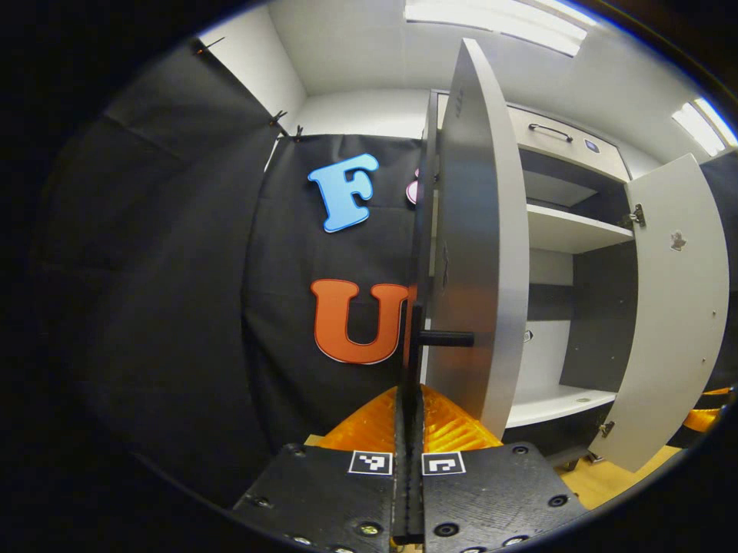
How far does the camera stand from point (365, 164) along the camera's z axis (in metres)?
0.773

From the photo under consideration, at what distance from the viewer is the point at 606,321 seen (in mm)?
359

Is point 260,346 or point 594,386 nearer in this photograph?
point 594,386

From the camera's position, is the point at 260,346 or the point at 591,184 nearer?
the point at 591,184

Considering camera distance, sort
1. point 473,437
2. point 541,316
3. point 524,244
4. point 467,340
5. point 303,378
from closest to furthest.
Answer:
point 473,437 < point 524,244 < point 467,340 < point 541,316 < point 303,378

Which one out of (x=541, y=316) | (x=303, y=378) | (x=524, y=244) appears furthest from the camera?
(x=303, y=378)

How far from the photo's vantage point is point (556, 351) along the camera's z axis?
0.511 meters

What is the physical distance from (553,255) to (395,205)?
503 mm

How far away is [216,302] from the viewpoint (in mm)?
562

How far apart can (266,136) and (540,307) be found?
105.6 cm

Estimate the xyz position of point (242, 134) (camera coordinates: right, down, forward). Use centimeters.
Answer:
(-41.8, -48.3, 56.4)

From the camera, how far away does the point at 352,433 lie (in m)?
0.089

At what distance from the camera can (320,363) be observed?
0.689 metres

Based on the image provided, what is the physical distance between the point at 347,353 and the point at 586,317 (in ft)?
2.244

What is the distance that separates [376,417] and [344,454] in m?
0.039

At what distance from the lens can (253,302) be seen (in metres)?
0.698

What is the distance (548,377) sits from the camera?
0.514 meters

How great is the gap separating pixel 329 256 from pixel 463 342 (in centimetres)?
63.1

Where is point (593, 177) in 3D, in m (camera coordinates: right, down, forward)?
(0.466, -0.254, 0.322)

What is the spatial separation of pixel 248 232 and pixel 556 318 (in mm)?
932

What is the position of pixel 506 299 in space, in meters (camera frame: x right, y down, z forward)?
(0.070, 0.014, 0.112)

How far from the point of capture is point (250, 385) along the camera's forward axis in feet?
2.136

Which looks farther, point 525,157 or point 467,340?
point 525,157
